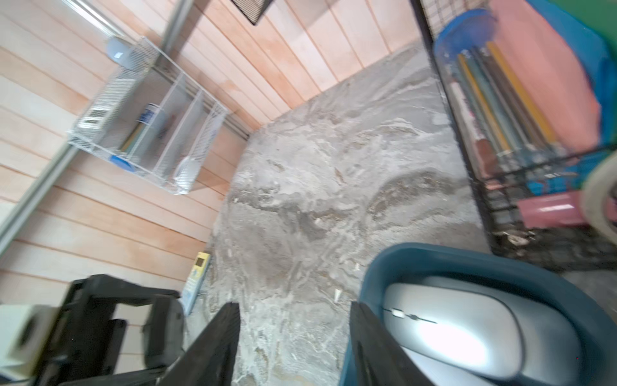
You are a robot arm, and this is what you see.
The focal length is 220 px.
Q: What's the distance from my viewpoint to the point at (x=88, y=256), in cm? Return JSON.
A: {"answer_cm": 60.0}
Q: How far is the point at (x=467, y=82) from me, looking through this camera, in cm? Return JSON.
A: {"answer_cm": 28.2}
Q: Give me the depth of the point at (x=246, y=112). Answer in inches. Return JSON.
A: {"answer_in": 32.7}
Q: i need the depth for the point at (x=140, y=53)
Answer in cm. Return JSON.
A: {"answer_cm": 63.0}
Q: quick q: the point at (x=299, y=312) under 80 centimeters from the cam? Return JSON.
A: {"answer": true}
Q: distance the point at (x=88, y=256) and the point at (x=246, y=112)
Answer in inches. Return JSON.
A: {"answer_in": 25.1}
